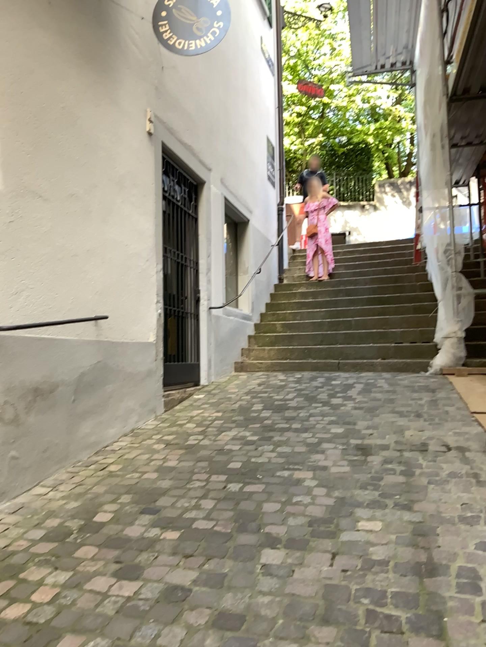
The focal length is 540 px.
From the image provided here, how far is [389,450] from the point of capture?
3.08 meters

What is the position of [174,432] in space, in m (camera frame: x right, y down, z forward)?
(-0.48, 0.77, 3.76)

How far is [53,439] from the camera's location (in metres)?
3.04

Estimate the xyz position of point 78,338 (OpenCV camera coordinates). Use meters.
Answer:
(-1.02, 0.11, 3.35)

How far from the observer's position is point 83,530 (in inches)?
90.2

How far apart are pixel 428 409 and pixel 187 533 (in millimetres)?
2351

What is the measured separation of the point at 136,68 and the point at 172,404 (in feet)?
9.10

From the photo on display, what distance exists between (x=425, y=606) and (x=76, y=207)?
9.24 feet

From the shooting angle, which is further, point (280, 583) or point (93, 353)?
point (93, 353)

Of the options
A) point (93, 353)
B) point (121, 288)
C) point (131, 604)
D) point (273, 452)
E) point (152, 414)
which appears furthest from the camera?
point (152, 414)

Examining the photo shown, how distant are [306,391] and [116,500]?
2.55 metres

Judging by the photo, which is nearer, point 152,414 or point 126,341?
point 126,341

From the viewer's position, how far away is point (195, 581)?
184cm

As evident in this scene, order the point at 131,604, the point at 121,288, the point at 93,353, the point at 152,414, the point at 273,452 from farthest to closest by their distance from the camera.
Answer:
the point at 152,414 > the point at 121,288 > the point at 93,353 > the point at 273,452 > the point at 131,604

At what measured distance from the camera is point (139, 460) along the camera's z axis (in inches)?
126

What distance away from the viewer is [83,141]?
3453 millimetres

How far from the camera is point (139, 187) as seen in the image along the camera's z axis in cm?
419

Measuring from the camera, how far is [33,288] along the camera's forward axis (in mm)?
2939

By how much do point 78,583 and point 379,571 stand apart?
1035 millimetres

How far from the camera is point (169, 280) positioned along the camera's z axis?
196 inches

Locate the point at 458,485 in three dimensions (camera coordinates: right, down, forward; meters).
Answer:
(1.00, 0.76, 2.52)

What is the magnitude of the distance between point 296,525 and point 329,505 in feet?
0.78
